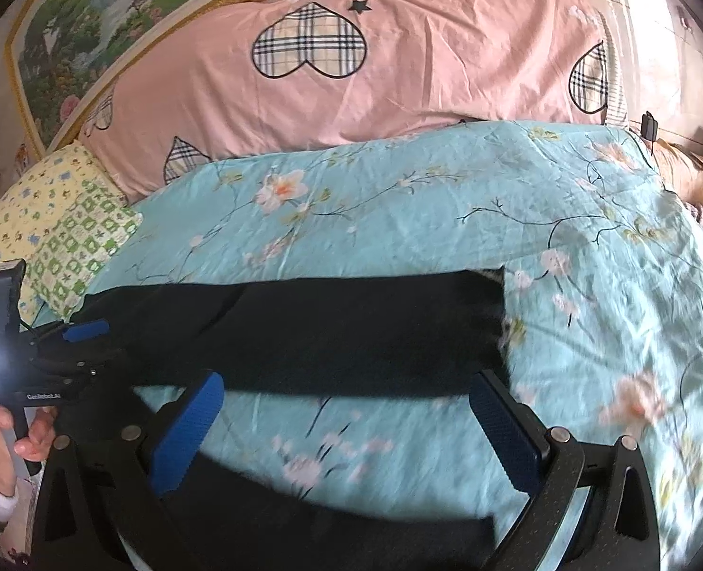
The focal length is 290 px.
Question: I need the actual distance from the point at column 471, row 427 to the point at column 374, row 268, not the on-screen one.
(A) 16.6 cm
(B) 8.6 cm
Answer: A

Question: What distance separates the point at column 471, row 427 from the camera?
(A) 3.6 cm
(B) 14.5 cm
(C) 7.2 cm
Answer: B

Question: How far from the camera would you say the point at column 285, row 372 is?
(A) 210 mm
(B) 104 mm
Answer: A

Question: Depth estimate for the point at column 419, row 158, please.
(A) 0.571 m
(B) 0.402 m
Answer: B

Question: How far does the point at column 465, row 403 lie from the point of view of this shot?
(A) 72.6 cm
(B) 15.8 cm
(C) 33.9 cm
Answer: B

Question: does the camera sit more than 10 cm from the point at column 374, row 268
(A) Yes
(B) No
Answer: A

